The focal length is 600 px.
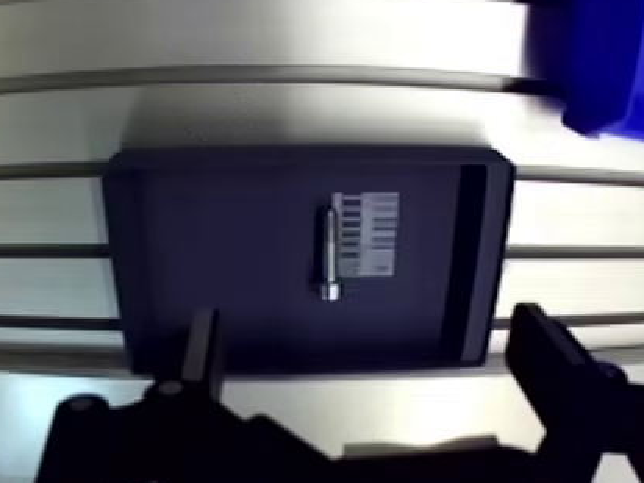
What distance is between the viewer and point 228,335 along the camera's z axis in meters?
0.35

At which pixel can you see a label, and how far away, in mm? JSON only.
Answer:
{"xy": [369, 238], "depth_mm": 332}

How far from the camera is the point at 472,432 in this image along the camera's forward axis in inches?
15.54

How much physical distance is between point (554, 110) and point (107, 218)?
24.9 cm

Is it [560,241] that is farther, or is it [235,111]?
[560,241]

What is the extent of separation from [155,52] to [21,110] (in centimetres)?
8.2

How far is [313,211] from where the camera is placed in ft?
1.06

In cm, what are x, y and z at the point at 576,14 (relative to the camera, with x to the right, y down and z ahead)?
(14.0, -12.2, 28.8)

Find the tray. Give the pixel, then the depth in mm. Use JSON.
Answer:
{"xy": [196, 250], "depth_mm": 328}

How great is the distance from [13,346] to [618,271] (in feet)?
1.32

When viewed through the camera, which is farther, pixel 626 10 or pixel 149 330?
pixel 149 330

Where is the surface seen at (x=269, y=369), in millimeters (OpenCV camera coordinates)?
(-31, 77, 354)

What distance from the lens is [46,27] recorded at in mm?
274

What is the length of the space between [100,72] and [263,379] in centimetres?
20.2

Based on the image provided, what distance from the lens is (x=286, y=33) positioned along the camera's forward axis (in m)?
0.29

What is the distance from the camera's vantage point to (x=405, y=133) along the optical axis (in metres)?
0.32

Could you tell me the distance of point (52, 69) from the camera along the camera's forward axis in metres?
0.28

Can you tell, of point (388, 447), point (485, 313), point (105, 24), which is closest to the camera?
point (105, 24)

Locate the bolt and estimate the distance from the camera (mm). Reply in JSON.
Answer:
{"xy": [330, 254], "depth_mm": 324}

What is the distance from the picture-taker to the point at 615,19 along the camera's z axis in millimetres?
249
